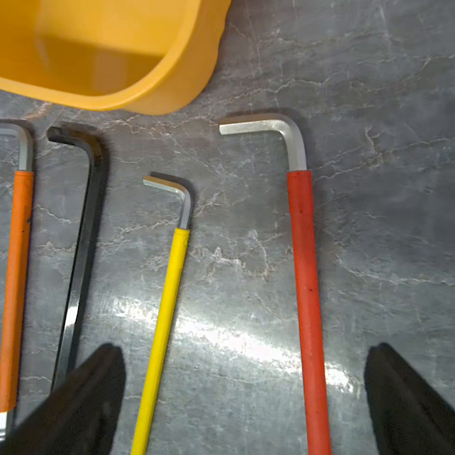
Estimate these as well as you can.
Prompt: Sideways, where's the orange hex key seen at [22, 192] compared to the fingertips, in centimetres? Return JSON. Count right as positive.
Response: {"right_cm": -15.4}

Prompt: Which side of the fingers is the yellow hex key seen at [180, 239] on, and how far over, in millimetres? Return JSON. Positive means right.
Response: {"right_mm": -38}

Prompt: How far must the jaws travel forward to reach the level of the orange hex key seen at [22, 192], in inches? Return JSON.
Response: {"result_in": 5.3}

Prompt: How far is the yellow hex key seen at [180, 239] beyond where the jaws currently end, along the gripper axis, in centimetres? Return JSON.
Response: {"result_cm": 10.2}

